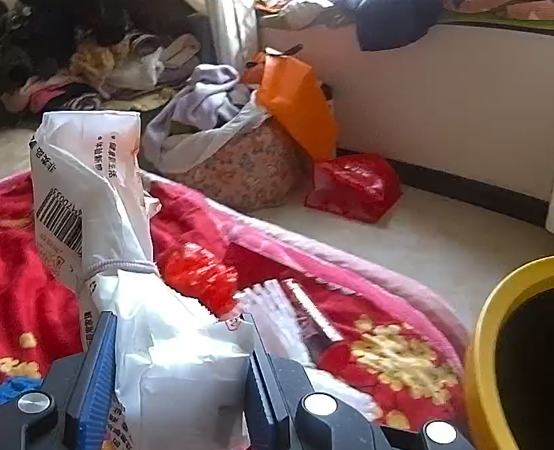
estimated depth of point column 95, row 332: 10.1 cm
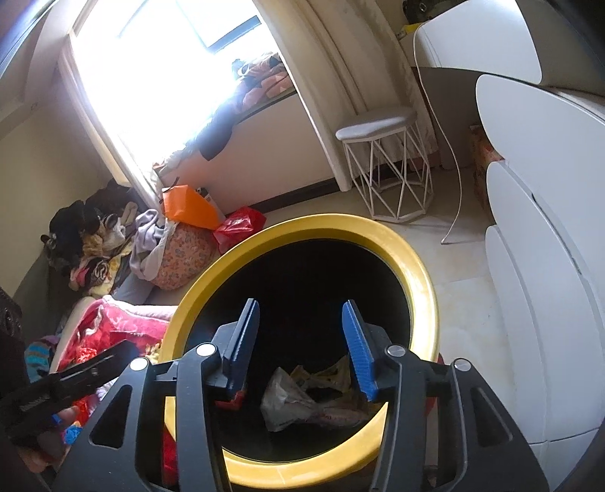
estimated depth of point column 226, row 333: 9.1 cm
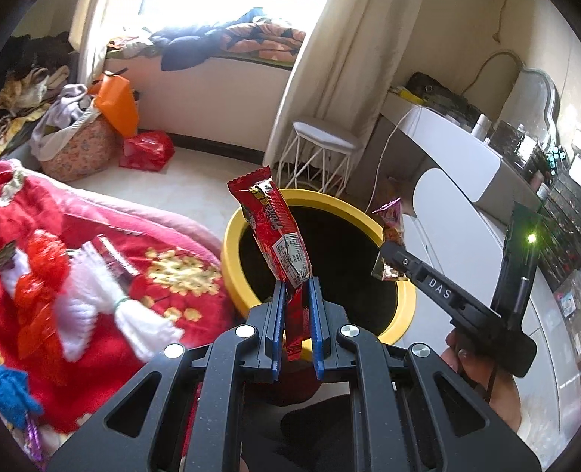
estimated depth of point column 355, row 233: 38.4 cm
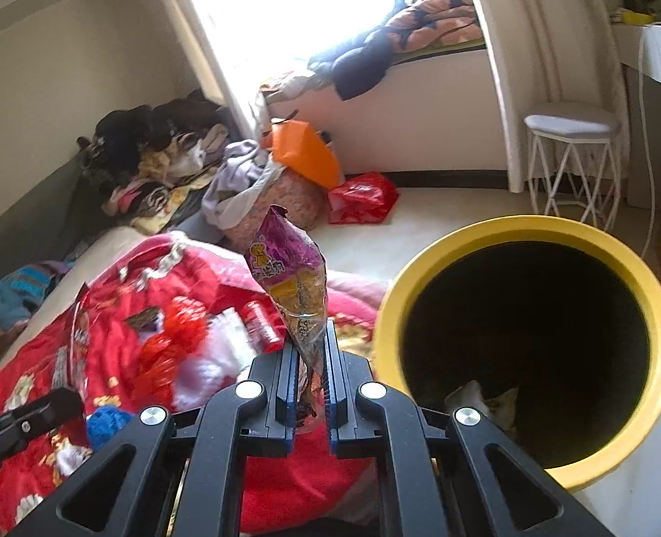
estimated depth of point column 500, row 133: 107.2 cm
